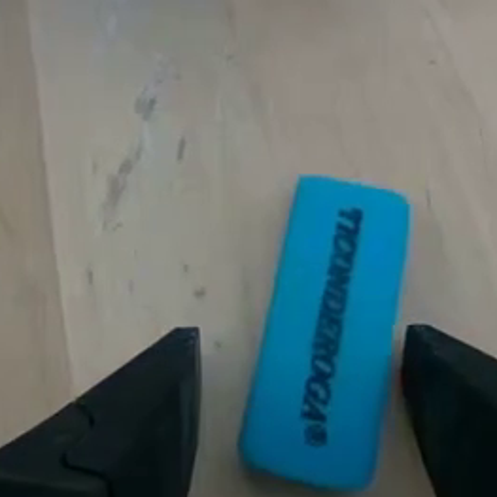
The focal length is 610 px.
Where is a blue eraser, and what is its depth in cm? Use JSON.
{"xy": [318, 395], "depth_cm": 9.7}
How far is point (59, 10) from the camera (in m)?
0.143
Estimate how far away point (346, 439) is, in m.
0.095
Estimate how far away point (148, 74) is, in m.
0.136
